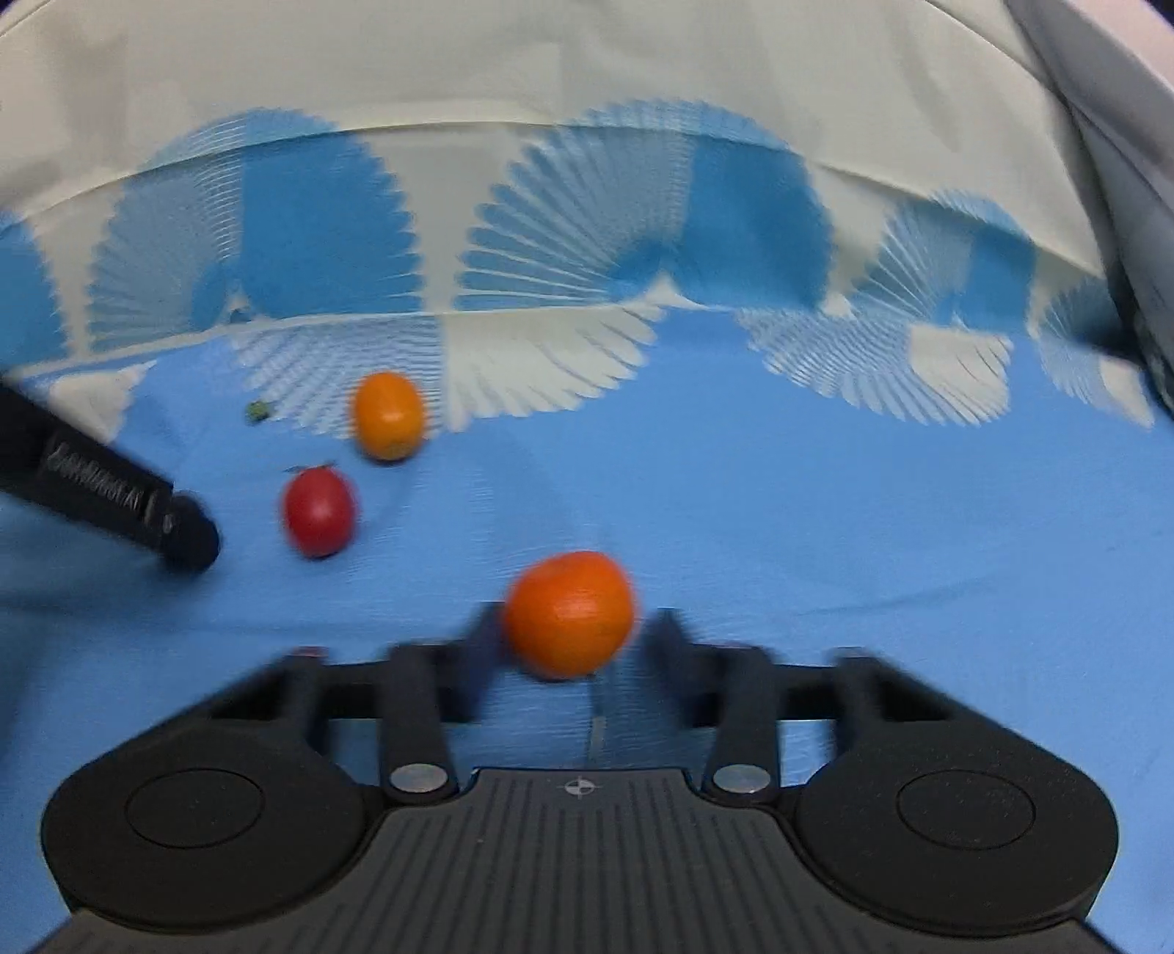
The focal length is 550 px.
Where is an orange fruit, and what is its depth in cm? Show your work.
Pixel: (569, 617)
Endpoints: (508, 640), (632, 591)
Size in pixels = √((632 − 508)² + (640 − 591)²) = 133 px
Real size ≈ 3.2 cm
Distance from the camera = focal length × real size / size in pixels = 550 × 3.2 / 133 = 13.2 cm
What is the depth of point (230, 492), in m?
0.203
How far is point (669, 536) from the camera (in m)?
0.193
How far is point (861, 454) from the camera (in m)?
0.237
